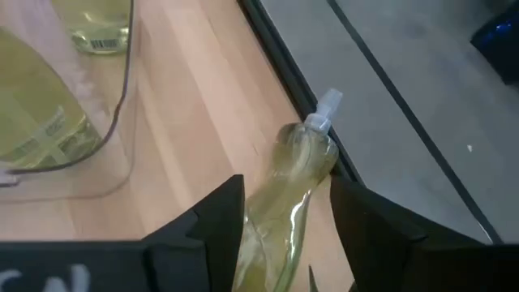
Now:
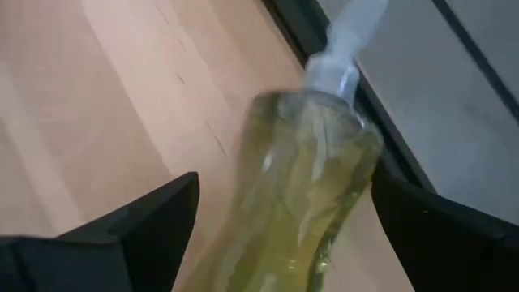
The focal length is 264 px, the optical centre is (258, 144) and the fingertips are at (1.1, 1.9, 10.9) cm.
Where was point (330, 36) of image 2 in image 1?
[318, 106]
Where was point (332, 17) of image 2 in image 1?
[317, 98]
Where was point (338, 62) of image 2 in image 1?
[321, 117]
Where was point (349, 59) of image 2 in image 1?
[326, 116]
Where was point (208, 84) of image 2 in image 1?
[250, 117]
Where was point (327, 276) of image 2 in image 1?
[305, 229]
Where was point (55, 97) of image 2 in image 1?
[178, 119]
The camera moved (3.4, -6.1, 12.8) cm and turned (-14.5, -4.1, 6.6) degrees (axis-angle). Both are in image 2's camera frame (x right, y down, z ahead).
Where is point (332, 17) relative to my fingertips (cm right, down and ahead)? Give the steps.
In image 1: (317, 98)
Lens distortion: small
Corrected for the turn = (317, 98) rotated by (14.5, 4.1, -6.6) degrees = (333, 14)
Disparity in y = 14 - 17 = -3 px, too small to triangulate
Depth ≈ 16.4 cm
Right of the camera = (x - centre x) · depth / focal length = (332 - 258) · 16.4 / 264 = 4.6 cm
Down from the camera = (y - centre y) · depth / focal length = (17 - 144) · 16.4 / 264 = -7.9 cm
From the fingertips = (right, down, depth) - fingertips = (4.6, -7.9, 16.4) - (1.1, 1.9, 10.9) = (3.5, -9.8, 5.5) cm
Between the fingers? no
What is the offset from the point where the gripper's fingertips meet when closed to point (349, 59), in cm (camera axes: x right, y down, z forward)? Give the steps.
In image 1: (326, 116)
Lens distortion: small, but there's too little parallax to triangulate reliably
Depth ≈ 14.9 cm
Right of the camera = (x - centre x) · depth / focal length = (349 - 258) · 14.9 / 264 = 5.1 cm
Down from the camera = (y - centre y) · depth / focal length = (59 - 144) · 14.9 / 264 = -4.8 cm
From the fingertips = (right, down, depth) - fingertips = (5.1, -4.8, 14.9) - (1.1, 1.9, 10.9) = (4.0, -6.7, 4.0) cm
Between the fingers? no
